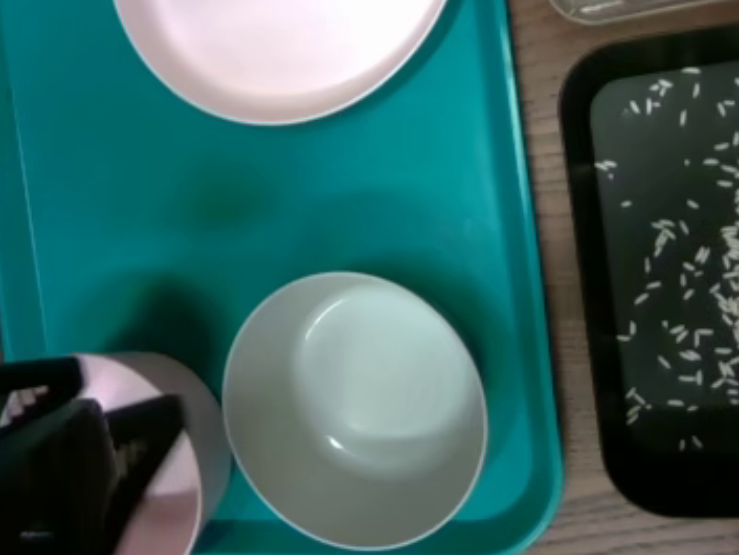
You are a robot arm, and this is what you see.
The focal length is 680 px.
fingertips to the teal tray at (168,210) along approach axis - 254 millimetres
lateral move to align with the teal tray - 144 millimetres left
